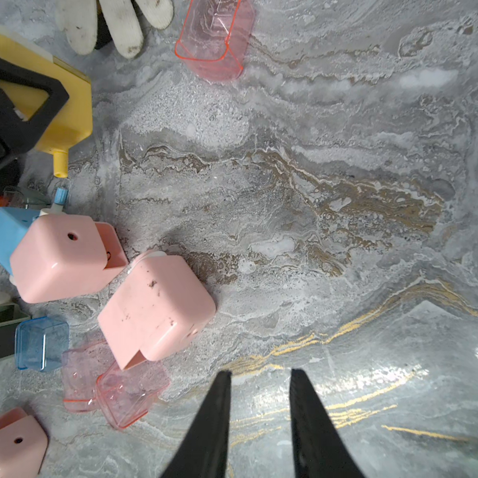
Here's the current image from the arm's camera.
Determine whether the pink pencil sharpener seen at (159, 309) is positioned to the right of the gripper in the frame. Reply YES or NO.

NO

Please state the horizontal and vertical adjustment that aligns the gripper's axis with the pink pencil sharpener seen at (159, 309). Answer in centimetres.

Aligning the claw with the pink pencil sharpener seen at (159, 309) in the gripper frame takes 8.0 cm left and 5.0 cm down.

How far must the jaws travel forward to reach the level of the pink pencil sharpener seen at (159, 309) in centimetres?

Along the tool axis, the pink pencil sharpener seen at (159, 309) sits beyond the tool tip by 9.4 cm.

